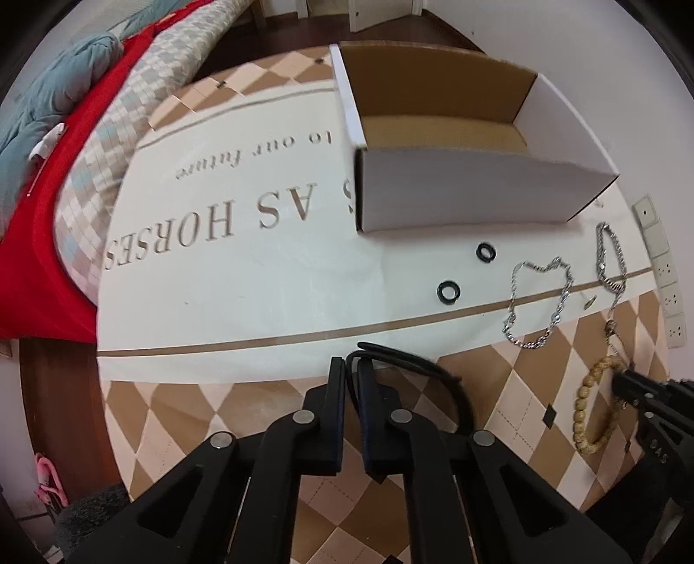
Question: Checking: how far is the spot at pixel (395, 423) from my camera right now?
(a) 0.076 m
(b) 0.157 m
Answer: a

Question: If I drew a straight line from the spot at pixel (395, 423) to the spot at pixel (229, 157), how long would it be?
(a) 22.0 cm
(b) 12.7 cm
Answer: a

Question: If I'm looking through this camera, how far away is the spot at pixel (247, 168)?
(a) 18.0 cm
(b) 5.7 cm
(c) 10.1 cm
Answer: a

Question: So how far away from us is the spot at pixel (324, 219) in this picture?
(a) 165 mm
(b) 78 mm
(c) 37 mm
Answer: a

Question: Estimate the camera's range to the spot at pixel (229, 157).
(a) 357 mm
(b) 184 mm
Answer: b

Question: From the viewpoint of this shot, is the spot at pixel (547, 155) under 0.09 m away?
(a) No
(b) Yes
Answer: a

